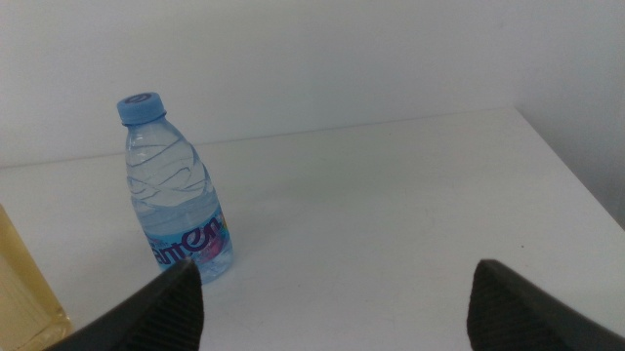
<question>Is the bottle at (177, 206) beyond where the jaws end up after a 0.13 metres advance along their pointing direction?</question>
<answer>yes</answer>
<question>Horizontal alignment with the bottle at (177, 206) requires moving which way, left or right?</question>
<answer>left</answer>
